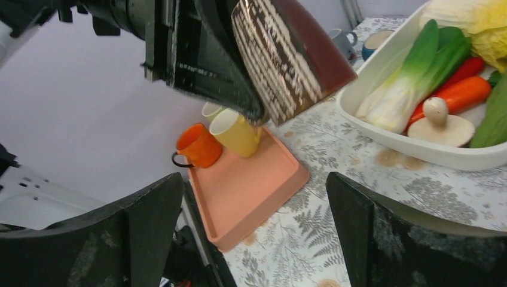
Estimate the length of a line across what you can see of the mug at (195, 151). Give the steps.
True size ~ 10.9 cm
Edge pixels: (180, 135), (208, 166)
Size in the image = sqrt((208 - 180)**2 + (166 - 135)**2) = 42 px
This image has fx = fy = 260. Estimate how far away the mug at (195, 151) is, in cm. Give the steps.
Distance = focal length * true size / size in the image = 260 * 10.9 / 42 = 67.5 cm
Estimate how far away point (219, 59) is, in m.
0.20
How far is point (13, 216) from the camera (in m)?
0.32
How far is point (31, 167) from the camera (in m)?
0.60
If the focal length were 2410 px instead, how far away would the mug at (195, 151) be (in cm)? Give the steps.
Distance = focal length * true size / size in the image = 2410 * 10.9 / 42 = 625.5 cm
